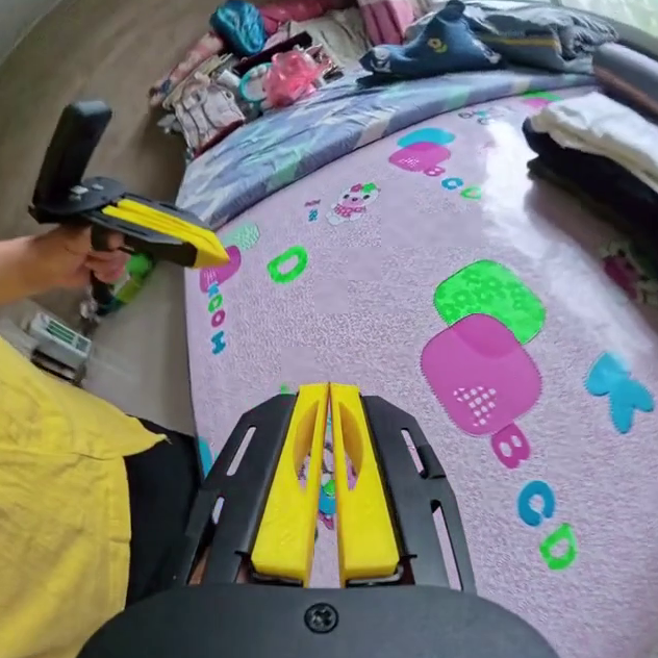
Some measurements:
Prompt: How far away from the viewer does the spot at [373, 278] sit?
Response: 47.5 cm.

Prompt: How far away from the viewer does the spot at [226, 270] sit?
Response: 65.6 cm.

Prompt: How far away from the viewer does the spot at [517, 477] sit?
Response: 24.9 cm.

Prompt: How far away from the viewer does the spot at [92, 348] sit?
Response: 283.4 cm.

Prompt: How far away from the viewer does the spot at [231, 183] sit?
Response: 86.1 cm.

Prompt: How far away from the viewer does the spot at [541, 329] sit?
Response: 32.6 cm.

